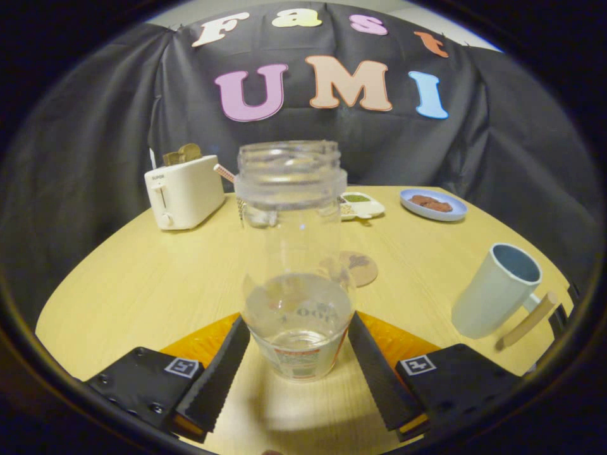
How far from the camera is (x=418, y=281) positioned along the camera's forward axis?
0.28m

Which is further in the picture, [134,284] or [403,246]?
[403,246]

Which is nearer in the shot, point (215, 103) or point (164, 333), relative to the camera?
point (164, 333)

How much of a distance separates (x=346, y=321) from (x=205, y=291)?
0.755 ft

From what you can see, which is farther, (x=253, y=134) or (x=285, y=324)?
(x=253, y=134)

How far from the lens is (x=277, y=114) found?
2.124ft

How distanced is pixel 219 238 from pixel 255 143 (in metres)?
0.49

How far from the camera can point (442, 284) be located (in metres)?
0.27

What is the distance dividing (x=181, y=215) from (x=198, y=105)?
0.58 metres

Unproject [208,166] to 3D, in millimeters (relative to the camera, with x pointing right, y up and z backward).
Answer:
(-229, 172, -449)

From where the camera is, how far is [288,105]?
63.2 centimetres

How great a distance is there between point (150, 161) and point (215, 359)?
941mm

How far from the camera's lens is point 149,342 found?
164mm

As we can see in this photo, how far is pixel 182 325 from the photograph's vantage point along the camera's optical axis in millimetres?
203

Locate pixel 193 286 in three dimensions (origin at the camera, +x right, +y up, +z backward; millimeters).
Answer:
(-166, -100, -268)

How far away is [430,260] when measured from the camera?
0.33m

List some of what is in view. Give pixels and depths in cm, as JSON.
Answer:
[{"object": "desk", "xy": [147, 284], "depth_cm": 26.0}]

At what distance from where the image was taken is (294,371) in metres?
0.12
